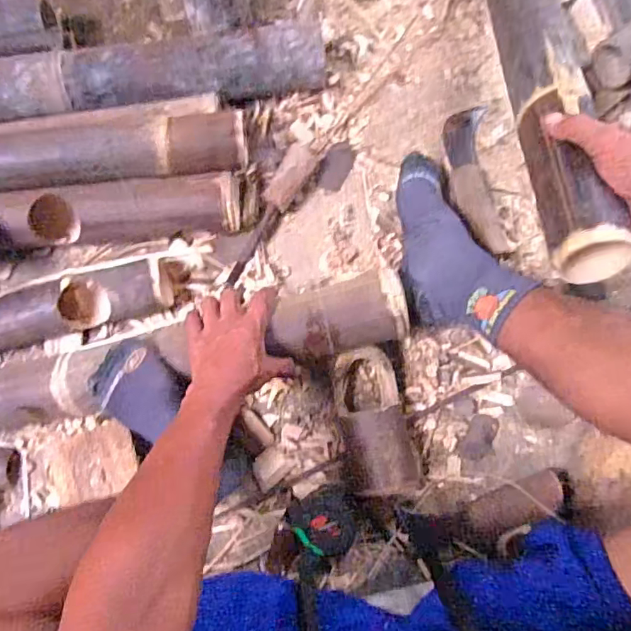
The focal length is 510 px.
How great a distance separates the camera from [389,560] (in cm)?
62.5

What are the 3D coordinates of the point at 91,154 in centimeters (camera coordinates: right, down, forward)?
(-27.1, -18.9, 62.3)

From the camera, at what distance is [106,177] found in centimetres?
64.1

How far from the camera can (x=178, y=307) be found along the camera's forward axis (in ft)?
2.279

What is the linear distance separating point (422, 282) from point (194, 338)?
0.274 m

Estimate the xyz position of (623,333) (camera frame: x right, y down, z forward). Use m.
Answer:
(0.273, 0.021, 0.480)

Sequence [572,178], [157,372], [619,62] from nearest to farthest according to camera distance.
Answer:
[572,178] < [157,372] < [619,62]

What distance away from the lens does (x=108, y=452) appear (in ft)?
2.064

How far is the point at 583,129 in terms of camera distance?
18.15 inches

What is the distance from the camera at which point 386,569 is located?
622 mm

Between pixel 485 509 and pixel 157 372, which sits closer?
pixel 157 372

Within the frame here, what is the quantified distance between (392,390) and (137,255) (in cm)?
40.4

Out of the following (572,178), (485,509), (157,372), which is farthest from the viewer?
(485,509)

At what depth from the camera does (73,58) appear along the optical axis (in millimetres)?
675

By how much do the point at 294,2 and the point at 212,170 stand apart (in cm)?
27.4

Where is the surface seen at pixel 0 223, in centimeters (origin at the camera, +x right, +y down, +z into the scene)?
(-41.4, -11.8, 65.5)

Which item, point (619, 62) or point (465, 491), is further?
point (619, 62)

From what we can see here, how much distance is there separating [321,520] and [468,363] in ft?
0.939

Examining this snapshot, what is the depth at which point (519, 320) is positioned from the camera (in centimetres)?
55.2

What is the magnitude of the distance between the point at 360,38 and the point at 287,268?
333mm

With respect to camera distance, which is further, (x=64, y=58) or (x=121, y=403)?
(x=64, y=58)

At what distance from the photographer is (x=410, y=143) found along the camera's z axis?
2.459ft

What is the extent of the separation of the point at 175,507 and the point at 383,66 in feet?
2.160
